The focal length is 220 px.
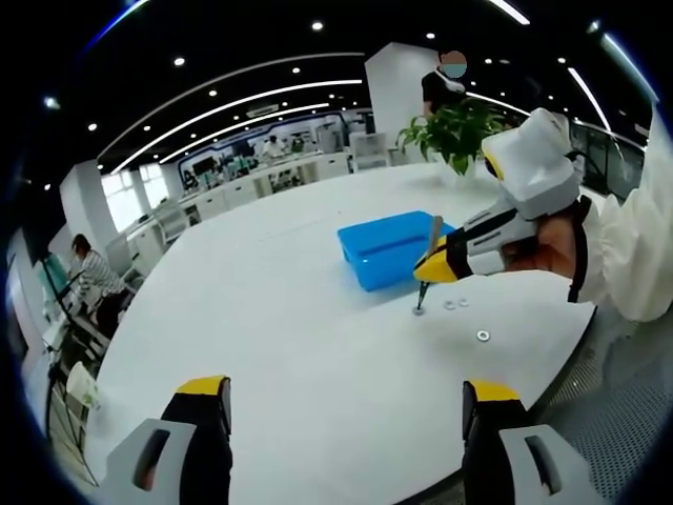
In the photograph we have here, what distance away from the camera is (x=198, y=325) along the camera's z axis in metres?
0.298

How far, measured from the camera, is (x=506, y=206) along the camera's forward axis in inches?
6.53

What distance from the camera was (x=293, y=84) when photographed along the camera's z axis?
10.707 feet

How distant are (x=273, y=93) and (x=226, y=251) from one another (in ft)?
15.694

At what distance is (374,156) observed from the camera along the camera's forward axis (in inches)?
104.21

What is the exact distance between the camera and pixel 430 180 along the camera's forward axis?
78.7cm

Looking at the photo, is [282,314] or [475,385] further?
[282,314]

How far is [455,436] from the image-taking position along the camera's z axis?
13.2cm

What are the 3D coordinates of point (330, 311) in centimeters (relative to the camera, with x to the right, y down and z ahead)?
(-2.3, 5.1, 28.5)

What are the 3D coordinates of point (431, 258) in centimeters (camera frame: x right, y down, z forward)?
(8.0, -1.4, 20.5)

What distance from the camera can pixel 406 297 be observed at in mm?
285

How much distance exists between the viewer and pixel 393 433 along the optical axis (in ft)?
0.486

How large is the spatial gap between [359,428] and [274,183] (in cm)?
464.0

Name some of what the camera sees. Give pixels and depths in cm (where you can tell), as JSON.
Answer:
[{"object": "tweezers", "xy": [424, 290], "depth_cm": 24.0}, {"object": "blue container", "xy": [393, 246]}]

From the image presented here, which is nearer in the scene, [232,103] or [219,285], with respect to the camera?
[219,285]

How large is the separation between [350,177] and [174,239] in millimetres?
2540

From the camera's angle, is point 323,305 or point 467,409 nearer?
point 467,409

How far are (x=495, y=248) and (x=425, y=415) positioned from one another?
0.494 ft
